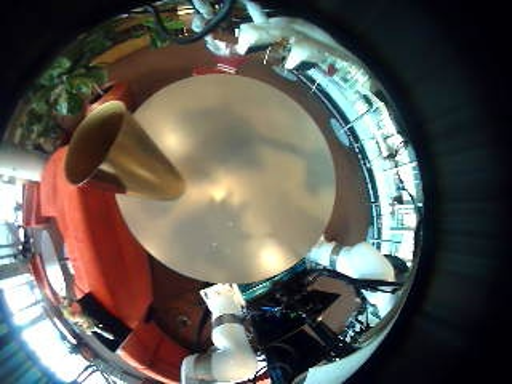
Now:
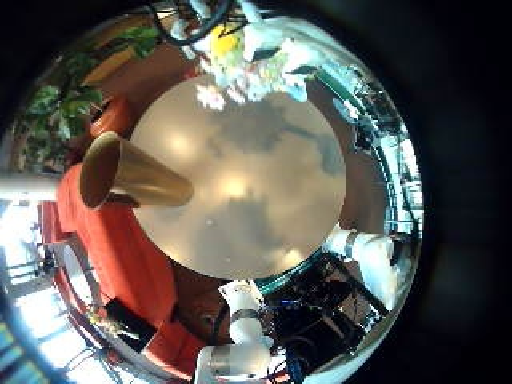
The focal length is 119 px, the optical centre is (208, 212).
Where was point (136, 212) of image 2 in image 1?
[121, 202]
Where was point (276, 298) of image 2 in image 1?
[257, 304]
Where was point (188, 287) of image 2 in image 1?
[164, 287]
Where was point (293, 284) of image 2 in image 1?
[275, 291]
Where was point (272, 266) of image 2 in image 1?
[257, 271]
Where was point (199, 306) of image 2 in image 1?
[175, 307]
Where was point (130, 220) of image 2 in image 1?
[113, 210]
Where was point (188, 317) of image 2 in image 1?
[163, 318]
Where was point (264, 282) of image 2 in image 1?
[246, 288]
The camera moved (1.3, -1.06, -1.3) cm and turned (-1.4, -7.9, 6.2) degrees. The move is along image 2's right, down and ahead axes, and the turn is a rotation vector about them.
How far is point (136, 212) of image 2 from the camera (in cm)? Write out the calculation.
Match in image 1: (121, 202)
Lens distortion: too large to triangulate
Estimated depth ≈ 40.4 cm
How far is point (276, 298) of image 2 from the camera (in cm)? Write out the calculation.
Match in image 1: (257, 304)
Lens distortion: too large to triangulate
Estimated depth ≈ 40.0 cm
